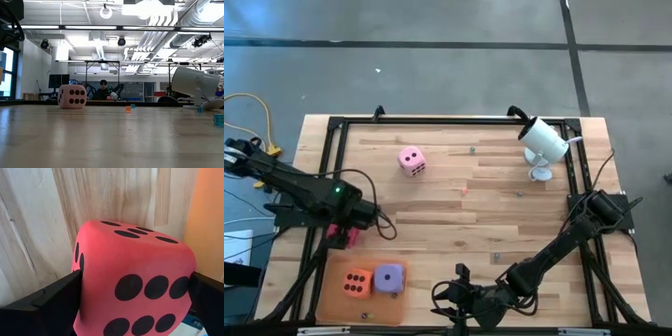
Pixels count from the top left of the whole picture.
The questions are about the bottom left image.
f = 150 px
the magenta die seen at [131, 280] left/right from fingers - Left 0.005 m
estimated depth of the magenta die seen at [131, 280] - 0.080 m
